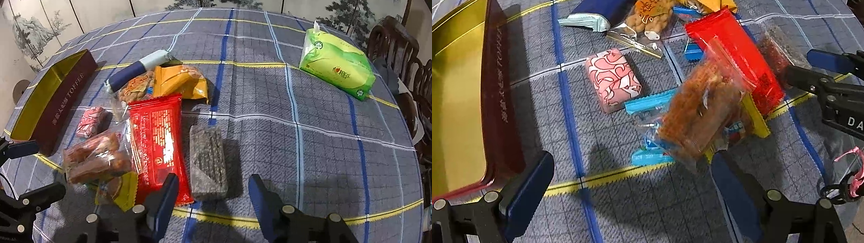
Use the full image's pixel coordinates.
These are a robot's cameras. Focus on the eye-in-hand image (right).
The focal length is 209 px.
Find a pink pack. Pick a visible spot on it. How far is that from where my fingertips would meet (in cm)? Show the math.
Where the fingertips would meet: pixel (633, 148), depth ~ 13.1 cm
Pink pack: pixel (614, 79), depth ~ 15.8 cm
Ahead = object depth - fingertip depth = 15.8 - 13.1 = 2.7 cm
Right of the fingertips ~ -1.4 cm
Down from the fingertips ~ -4.6 cm
Distance = sqrt(ahead**2 + right**2 + down**2) = sqrt(2.7**2 + (-1.4)**2 + (-4.6)**2) = 5.5 cm
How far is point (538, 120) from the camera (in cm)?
17.1
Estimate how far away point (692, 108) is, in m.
0.131
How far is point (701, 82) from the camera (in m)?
0.139
